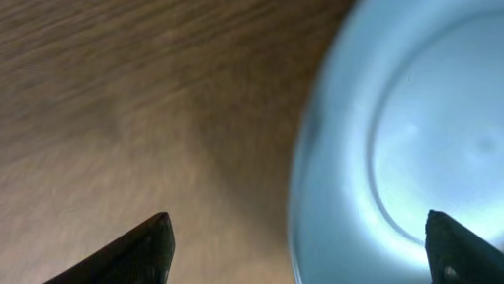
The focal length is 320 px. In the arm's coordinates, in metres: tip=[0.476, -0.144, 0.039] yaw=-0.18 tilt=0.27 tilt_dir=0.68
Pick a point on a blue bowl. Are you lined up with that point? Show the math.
Blue bowl: at (474, 134)
Going straight down, the gripper lands at: (274, 169)
Gap right in the picture ≈ 0.091 m
Gap up in the picture ≈ 0.014 m
Picture right, in the arm's axes = (cos(yaw), sin(yaw)) = (cos(-0.18), sin(-0.18)) = (0.984, -0.179)
Picture up, in the arm's axes = (-sin(yaw), cos(yaw)) = (0.179, 0.984)
Move = gap right × picture right + gap up × picture up = 0.091 × (0.984, -0.179) + 0.014 × (0.179, 0.984) = (0.092, -0.003) m
Target = tip + move = (0.476, -0.144) + (0.092, -0.003) = (0.568, -0.147) m
Length of the move = √(0.092² + (-0.003)²) = 0.092 m
Lined up (within 0.02 m)? 0.092 ≥ 0.02, so no
